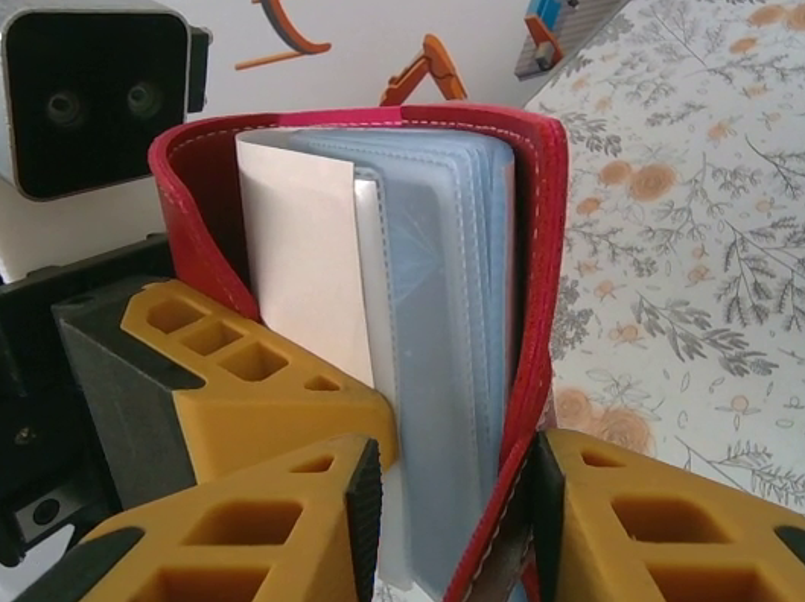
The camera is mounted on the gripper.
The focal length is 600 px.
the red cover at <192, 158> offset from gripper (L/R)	Left by 0.057 m
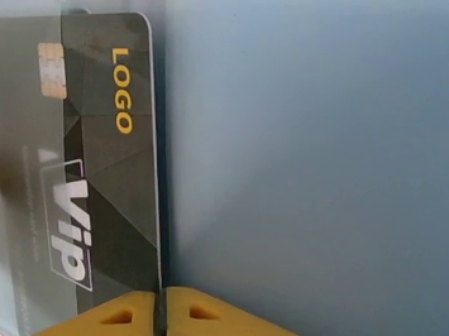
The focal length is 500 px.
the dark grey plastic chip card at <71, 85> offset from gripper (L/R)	Left by 0.018 m
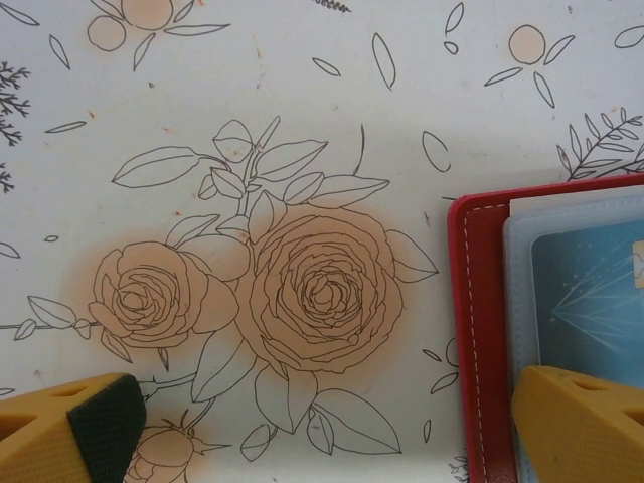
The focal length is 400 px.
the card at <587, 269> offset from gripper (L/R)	Right by 0.059 m
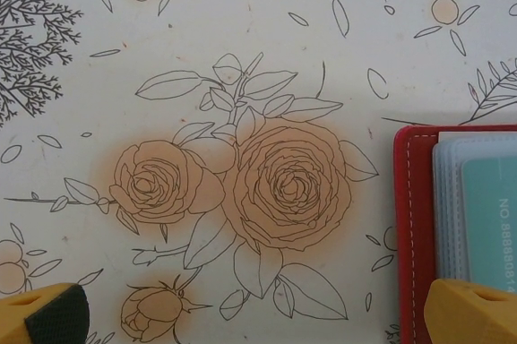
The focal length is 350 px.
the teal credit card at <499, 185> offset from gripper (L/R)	Right by 0.070 m
